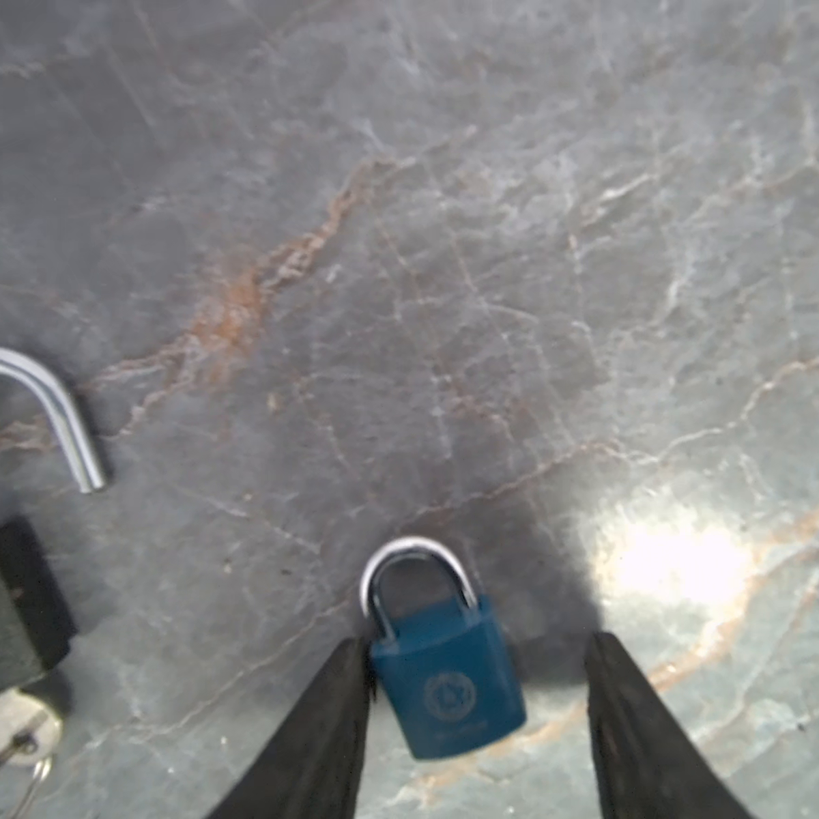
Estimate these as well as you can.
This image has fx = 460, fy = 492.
Starting your eye at the small blue padlock at (448, 681) in the image and moving it to the key at (18, 731), does your gaze move left or right? Format: JSON
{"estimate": "left"}
In image pixels, stepping by dx = x of the small blue padlock at (448, 681) minus x of the key at (18, 731) moves you which way, left or right? Format: JSON
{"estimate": "right"}
